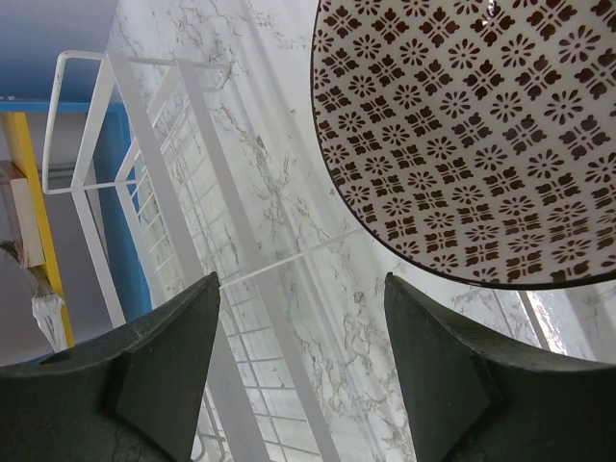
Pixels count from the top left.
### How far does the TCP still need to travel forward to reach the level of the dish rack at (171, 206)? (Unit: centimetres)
10.4 centimetres

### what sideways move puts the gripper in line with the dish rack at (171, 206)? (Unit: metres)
left 0.092 metres

